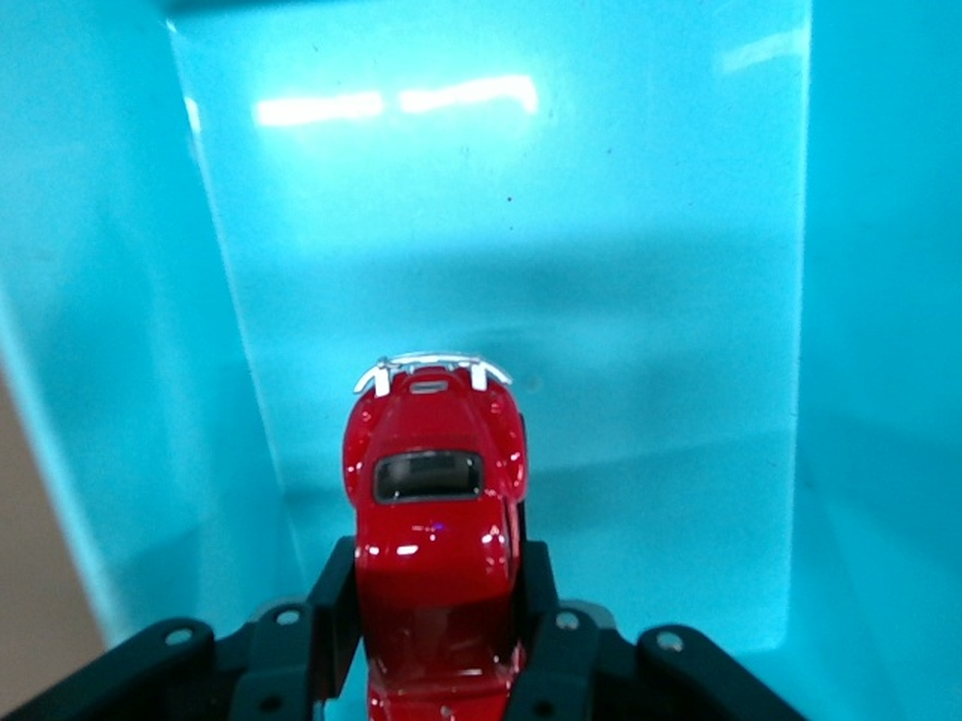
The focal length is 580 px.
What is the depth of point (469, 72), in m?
0.20
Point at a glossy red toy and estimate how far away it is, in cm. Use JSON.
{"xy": [436, 457], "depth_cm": 13.5}
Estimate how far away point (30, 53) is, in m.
0.14
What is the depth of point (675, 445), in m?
0.25
